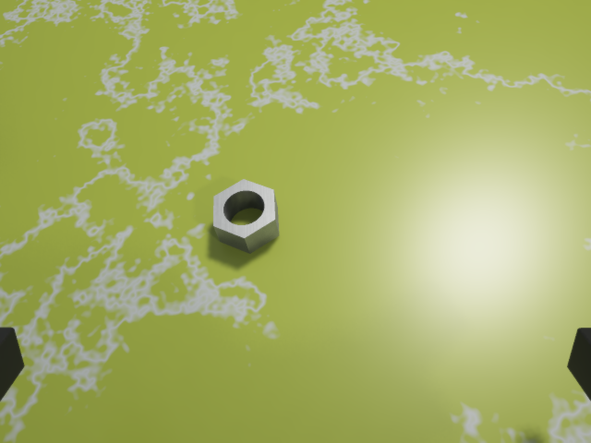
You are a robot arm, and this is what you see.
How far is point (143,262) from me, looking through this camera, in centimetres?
14.1 cm

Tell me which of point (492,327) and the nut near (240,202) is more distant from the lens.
the nut near (240,202)

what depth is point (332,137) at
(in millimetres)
158 mm

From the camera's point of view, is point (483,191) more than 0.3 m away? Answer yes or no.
no

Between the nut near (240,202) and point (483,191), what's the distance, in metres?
0.066 m

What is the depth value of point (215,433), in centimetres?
11.6 cm

